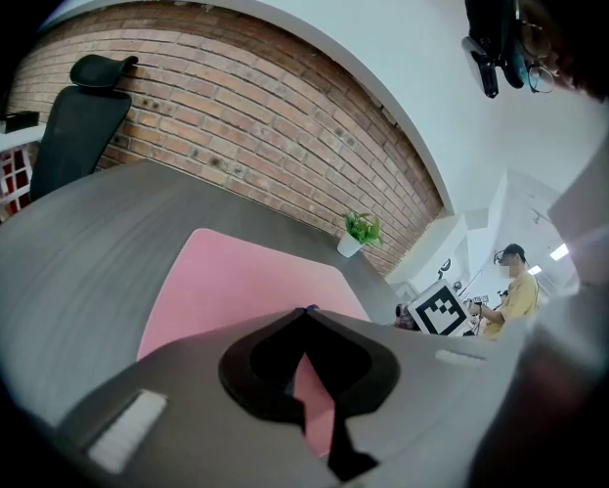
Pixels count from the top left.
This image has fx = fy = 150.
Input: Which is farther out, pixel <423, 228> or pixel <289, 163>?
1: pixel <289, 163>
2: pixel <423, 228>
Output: 2
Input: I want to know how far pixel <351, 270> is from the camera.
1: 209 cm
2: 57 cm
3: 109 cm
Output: 2
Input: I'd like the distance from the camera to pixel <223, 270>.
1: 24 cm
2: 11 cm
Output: 1
